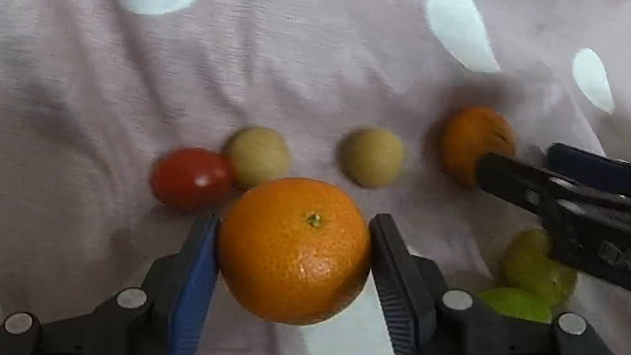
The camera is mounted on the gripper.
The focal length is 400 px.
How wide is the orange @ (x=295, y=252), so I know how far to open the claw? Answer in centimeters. 4.1 cm
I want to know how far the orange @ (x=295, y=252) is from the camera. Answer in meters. 0.094 m
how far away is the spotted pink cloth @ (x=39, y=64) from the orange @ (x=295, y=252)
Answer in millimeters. 101 mm
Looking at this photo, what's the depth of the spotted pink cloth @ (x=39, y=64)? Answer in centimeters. 11.0 cm
